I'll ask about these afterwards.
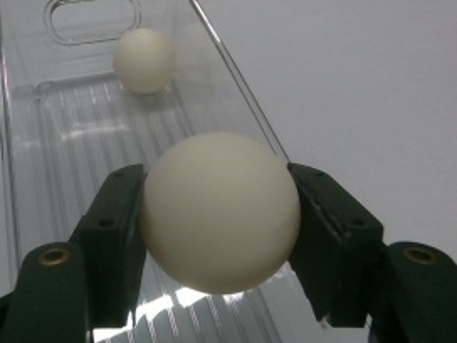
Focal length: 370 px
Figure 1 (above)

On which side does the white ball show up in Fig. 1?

Left

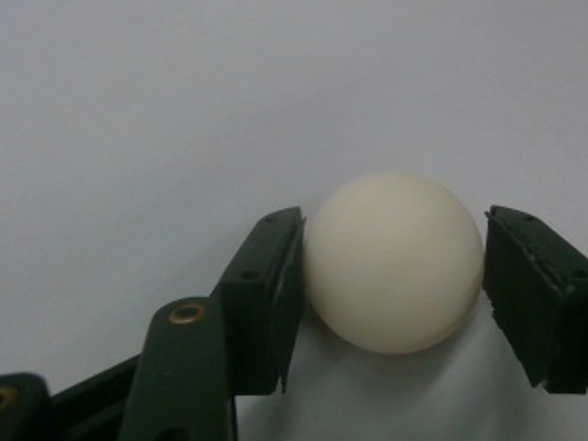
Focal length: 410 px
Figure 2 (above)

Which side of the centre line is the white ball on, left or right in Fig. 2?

Right

